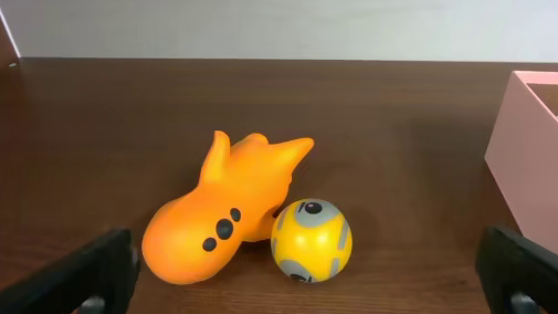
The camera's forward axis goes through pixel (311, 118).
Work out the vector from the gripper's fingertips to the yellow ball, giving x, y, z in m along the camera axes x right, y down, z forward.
0.001, 0.046, 0.139
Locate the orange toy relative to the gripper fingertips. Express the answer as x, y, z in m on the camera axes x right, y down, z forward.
-0.063, 0.035, 0.154
